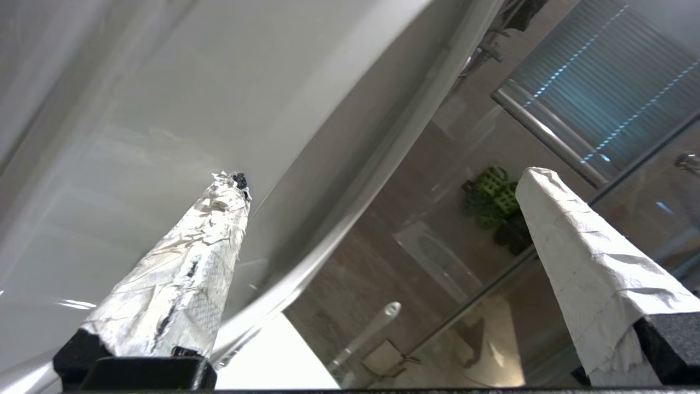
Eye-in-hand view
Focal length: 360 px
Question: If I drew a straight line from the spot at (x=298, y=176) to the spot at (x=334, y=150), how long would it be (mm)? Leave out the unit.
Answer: 44

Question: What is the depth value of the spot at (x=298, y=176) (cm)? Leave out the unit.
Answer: 35.2

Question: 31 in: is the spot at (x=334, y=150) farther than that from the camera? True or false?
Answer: False

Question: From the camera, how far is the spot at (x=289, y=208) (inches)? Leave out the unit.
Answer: 14.7

